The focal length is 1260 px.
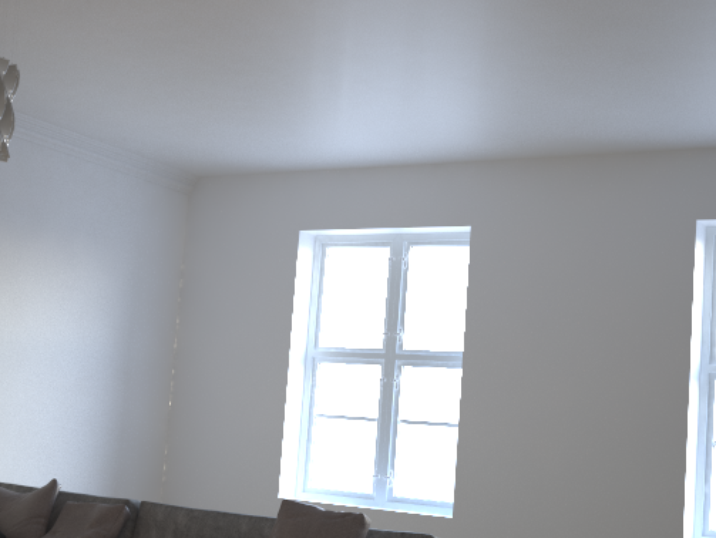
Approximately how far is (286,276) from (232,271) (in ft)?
1.43

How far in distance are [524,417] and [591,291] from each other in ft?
2.64

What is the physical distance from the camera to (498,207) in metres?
7.48

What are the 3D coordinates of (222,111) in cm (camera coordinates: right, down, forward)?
(-73, -85, 680)

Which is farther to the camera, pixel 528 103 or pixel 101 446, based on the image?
pixel 101 446

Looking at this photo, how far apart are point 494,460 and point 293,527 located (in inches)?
96.8

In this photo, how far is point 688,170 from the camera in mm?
6969

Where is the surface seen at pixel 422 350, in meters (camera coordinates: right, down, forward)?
(0.39, 0.51, 7.84)

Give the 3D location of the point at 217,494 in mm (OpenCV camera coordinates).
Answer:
(-917, 1468, 8146)

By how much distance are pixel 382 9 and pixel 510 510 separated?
3.28 metres

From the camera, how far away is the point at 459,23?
516cm

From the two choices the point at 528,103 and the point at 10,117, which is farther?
the point at 528,103

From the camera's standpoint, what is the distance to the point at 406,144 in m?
7.28

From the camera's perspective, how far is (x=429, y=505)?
25.1 ft

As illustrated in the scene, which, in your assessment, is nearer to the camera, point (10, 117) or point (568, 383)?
point (10, 117)

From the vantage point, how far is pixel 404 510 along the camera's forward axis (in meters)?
7.70

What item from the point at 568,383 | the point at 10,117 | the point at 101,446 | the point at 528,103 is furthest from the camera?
the point at 101,446

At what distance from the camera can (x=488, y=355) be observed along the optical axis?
7.37m

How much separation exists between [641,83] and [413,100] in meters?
1.13

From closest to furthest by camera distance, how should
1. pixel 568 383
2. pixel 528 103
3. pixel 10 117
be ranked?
1. pixel 10 117
2. pixel 528 103
3. pixel 568 383

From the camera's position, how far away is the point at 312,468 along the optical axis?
812cm

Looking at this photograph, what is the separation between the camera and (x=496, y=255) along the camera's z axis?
7.44 meters

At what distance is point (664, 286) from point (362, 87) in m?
2.04
